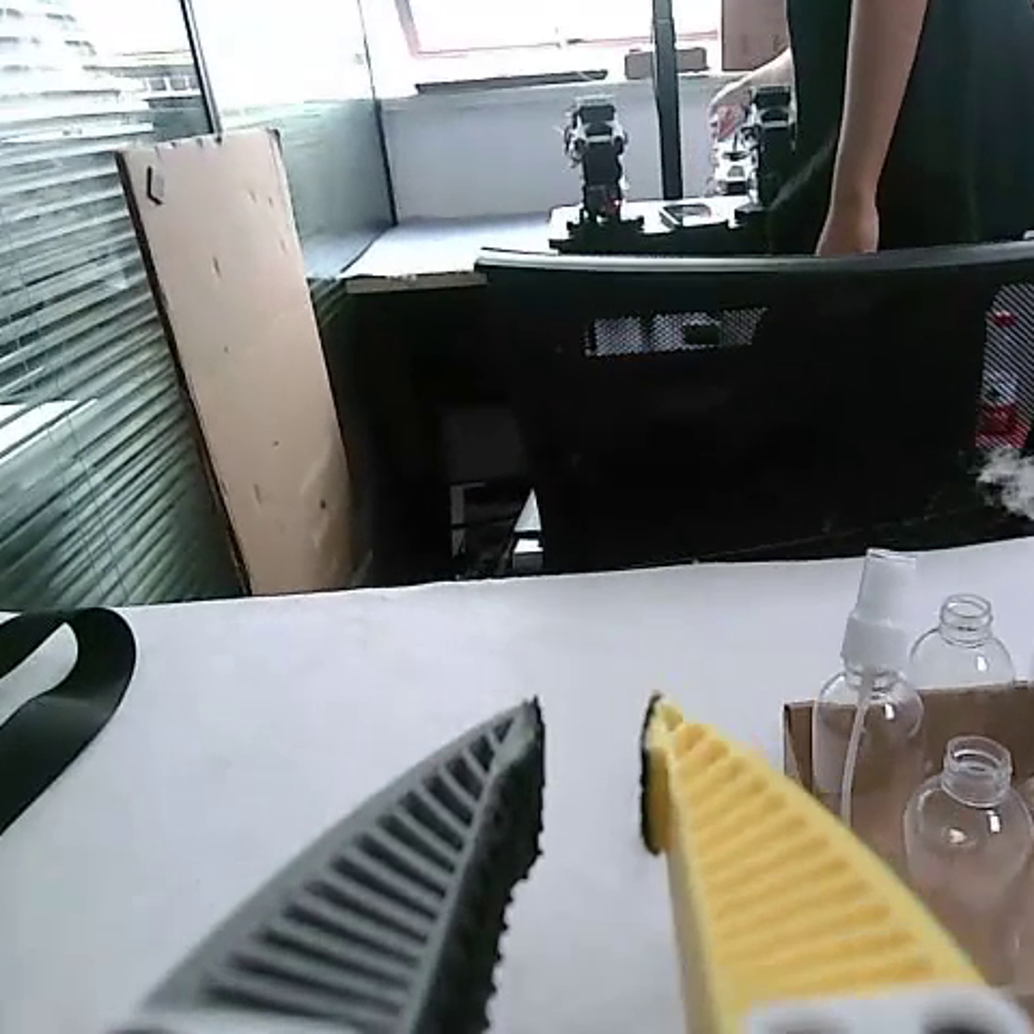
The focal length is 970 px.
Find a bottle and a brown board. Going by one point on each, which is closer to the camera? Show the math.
Bottle: at (970, 828), depth ~ 29.3 cm
Brown board: at (205, 194), depth ~ 122.9 cm
Comparison: 29.3 < 122.9
Closer to the camera: bottle
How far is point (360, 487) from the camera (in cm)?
172.8
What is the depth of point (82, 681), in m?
0.583
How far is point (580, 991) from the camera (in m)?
0.381
